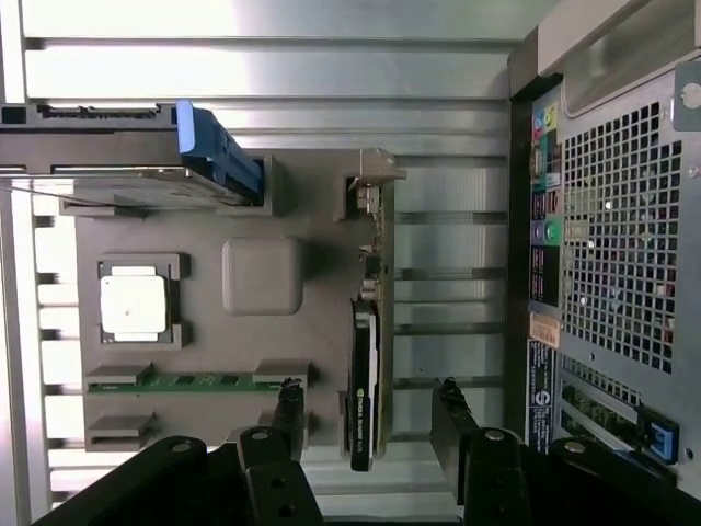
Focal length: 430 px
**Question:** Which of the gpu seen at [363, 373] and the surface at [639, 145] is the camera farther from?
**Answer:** The gpu seen at [363, 373]

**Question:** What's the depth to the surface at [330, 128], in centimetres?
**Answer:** 29.9 cm

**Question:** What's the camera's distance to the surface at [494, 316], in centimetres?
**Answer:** 31.1 cm

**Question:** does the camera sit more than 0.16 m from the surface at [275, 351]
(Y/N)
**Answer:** Y

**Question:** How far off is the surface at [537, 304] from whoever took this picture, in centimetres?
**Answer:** 28.2 cm

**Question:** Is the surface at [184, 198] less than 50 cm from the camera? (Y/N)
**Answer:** Y

